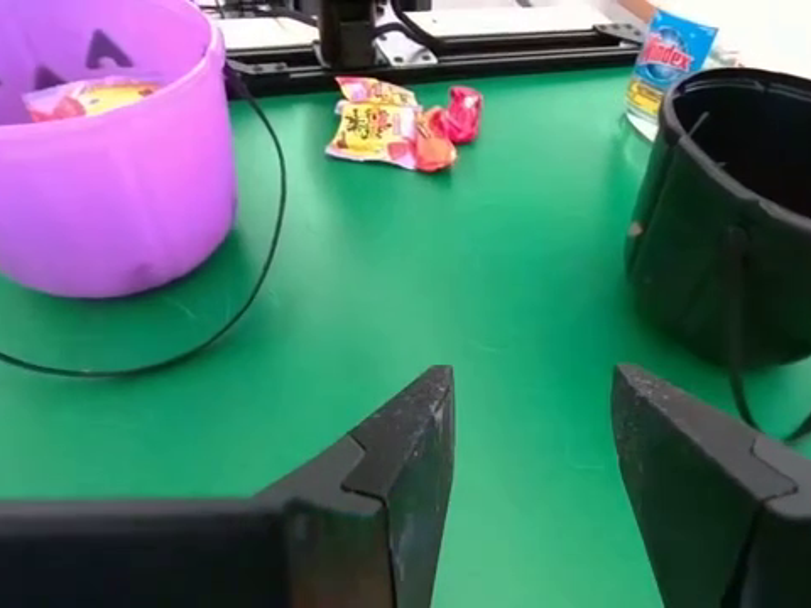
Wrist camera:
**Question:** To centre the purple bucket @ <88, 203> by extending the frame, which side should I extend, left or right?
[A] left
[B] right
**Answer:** A

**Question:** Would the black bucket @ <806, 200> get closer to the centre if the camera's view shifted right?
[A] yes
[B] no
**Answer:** A

